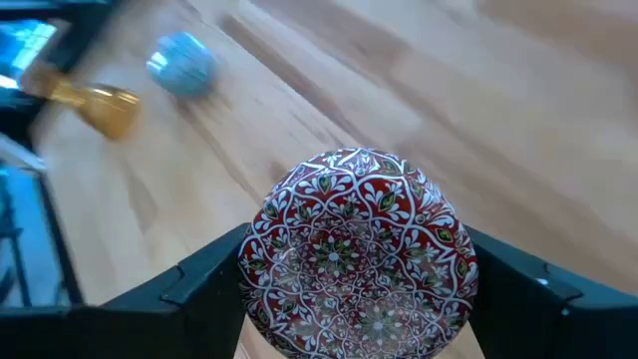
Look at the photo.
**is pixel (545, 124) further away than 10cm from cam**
Yes

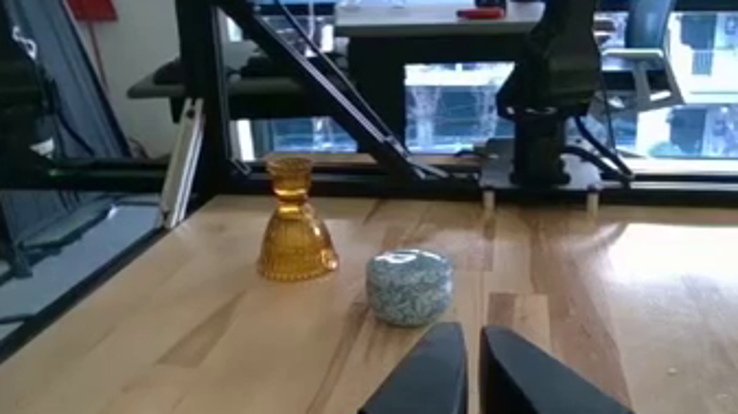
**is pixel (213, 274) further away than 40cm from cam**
Yes

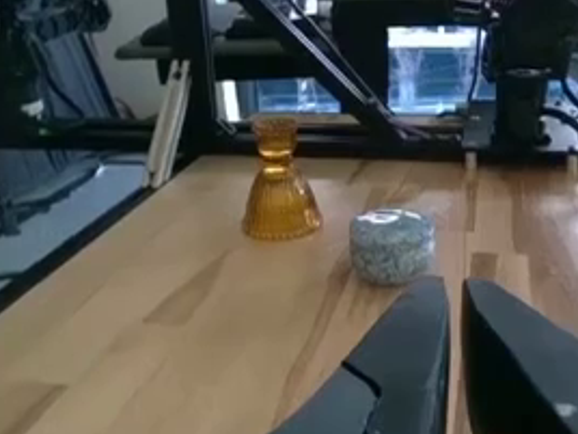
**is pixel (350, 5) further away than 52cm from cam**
Yes

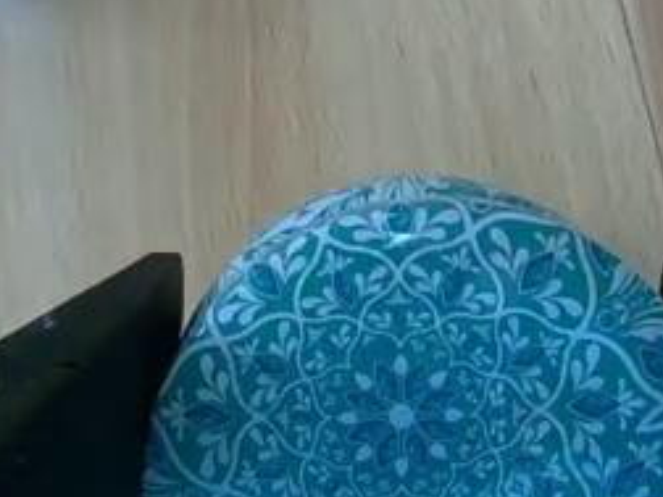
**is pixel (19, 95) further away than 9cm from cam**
Yes

